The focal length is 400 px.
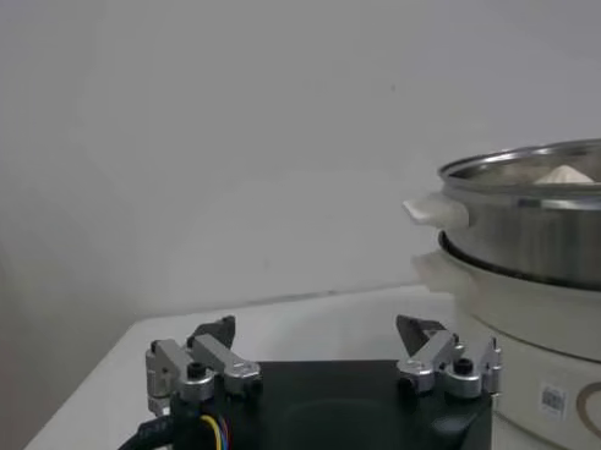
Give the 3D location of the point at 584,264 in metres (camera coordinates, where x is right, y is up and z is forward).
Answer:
(0.186, -0.026, 0.263)

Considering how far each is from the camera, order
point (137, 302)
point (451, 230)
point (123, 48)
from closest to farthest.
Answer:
1. point (451, 230)
2. point (123, 48)
3. point (137, 302)

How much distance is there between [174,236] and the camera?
0.673 metres

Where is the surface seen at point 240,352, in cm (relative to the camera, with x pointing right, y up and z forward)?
(-8.2, -17.3, 54.3)

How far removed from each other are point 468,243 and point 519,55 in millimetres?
420

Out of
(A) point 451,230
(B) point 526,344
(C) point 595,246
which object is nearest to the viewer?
(C) point 595,246

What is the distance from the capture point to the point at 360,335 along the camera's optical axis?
55.0cm

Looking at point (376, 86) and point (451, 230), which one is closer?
point (451, 230)

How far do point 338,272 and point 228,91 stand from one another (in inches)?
13.52

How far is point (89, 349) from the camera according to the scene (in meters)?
0.729

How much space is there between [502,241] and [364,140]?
0.364 meters

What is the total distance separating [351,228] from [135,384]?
1.287 ft

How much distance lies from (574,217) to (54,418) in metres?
0.553

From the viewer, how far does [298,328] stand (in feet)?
1.955

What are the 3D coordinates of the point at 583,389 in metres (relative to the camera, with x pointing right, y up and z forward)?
(0.200, -0.116, 0.282)

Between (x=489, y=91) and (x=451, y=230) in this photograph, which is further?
(x=489, y=91)

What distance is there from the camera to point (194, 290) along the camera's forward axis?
2.295 feet

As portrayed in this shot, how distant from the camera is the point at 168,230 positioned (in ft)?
2.201

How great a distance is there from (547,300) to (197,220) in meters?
0.519

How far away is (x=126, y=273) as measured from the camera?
69.0 cm

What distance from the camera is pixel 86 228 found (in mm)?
668

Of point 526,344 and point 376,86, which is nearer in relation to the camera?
point 526,344

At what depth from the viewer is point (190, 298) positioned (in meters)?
0.703
